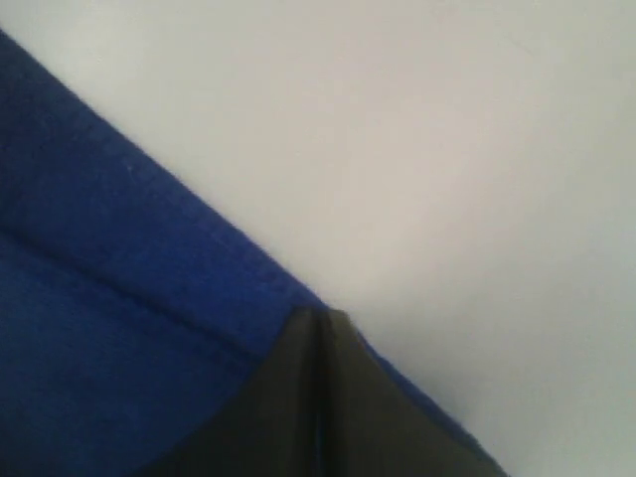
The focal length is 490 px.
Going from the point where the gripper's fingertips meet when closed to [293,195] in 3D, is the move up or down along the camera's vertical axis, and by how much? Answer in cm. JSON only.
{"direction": "up", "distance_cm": 3.7}

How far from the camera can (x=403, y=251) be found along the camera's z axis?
0.127 metres

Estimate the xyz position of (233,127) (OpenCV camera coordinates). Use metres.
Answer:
(-0.021, -0.022, 0.124)

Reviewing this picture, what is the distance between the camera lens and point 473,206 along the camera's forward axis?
0.128 metres

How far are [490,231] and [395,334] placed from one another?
0.037 metres

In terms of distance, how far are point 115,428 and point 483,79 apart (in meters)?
0.127

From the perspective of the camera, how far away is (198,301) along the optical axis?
0.397 ft

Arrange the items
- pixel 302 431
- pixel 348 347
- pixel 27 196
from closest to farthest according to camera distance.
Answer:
pixel 302 431
pixel 348 347
pixel 27 196

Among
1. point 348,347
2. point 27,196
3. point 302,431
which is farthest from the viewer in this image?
point 27,196

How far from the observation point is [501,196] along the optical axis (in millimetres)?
129

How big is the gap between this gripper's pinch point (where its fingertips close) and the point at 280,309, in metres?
0.012

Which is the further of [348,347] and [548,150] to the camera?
[548,150]

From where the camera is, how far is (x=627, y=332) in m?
0.132

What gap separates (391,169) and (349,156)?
0.011 meters

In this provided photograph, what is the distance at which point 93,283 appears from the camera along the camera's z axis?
0.119 m

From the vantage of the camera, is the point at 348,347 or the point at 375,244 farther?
the point at 375,244

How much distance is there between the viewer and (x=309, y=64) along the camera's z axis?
125 millimetres

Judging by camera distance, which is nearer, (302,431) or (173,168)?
(302,431)

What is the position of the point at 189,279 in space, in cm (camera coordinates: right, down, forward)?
(-3.1, 1.6, 12.1)

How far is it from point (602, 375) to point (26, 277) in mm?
148

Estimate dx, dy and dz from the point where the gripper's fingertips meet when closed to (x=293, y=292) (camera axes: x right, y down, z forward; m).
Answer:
(-0.005, -0.013, 0.004)

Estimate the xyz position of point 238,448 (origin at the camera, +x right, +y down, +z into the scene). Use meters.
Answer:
(-0.010, 0.030, 0.063)

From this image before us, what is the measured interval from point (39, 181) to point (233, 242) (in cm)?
4.8

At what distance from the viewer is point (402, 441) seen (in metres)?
0.067

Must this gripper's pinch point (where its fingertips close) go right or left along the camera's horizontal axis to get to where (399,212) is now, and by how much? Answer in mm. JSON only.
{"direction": "right", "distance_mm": 22}

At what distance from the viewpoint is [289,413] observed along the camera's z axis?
7.3 centimetres

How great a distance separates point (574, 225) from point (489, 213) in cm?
2.3
